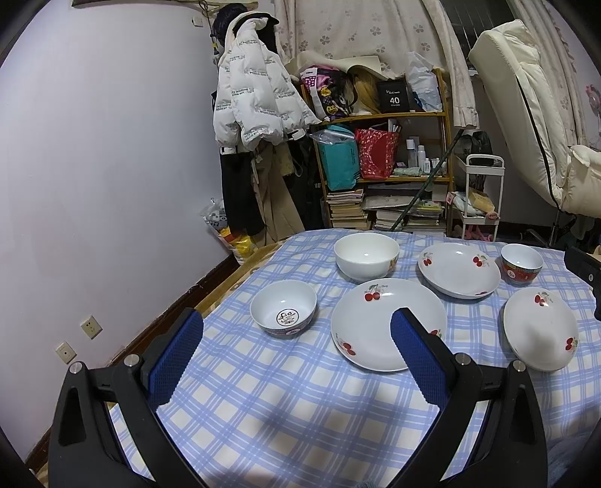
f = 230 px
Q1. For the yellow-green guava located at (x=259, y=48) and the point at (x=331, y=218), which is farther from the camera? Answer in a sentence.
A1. I don't see the yellow-green guava anywhere in the frame.

Q2. Give the pixel coordinates of a white cherry-printed plate.
A2. (x=376, y=319)

Q3. does the point at (x=289, y=83) exceed 0.61 m in distance from the camera
A3. yes

Q4. Find the blue-and-white checked tablecloth and give the pixel.
A4. (x=286, y=405)

